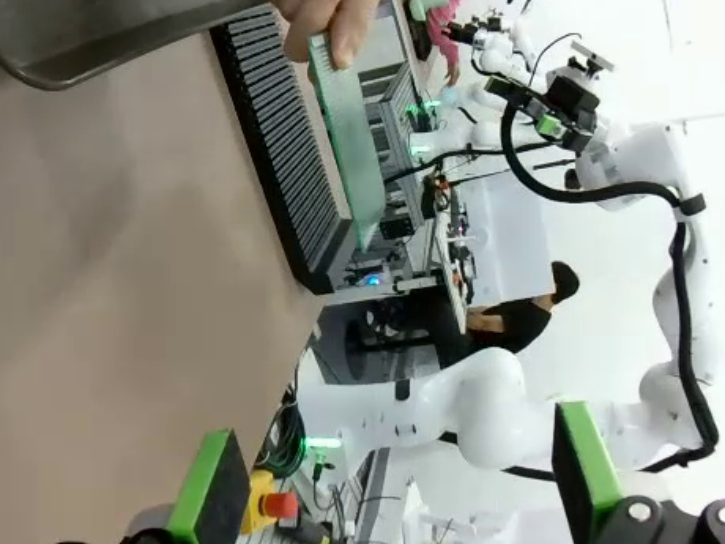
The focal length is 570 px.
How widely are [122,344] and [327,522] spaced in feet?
2.340

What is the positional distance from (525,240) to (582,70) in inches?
75.86

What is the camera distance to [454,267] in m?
2.765

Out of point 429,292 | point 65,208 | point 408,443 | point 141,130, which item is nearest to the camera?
point 65,208

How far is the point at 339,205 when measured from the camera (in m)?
0.917

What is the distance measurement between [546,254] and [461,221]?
1.486 ft

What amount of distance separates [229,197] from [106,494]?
1.148 feet

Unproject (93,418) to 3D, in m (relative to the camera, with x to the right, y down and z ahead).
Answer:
(-0.191, 0.105, 0.367)

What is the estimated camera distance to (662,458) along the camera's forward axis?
2.825 feet

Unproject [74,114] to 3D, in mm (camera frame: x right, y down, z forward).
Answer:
(-219, -121, 388)

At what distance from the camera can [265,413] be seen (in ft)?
2.041

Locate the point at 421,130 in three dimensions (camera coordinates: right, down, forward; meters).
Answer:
(0.279, -0.663, 2.615)

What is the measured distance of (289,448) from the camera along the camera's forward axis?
88.6 centimetres

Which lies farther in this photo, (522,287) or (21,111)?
(522,287)

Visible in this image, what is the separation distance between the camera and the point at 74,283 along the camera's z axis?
373 mm

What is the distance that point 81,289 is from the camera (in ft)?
1.240

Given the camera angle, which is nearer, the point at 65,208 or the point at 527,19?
the point at 65,208

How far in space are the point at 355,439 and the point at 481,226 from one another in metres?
1.939

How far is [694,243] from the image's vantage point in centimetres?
77.8

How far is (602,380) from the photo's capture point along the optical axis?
148.40 inches

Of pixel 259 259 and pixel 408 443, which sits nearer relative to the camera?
pixel 259 259

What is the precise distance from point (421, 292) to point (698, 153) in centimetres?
275.5

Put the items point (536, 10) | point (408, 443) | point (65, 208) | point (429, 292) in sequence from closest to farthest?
point (65, 208) → point (408, 443) → point (429, 292) → point (536, 10)
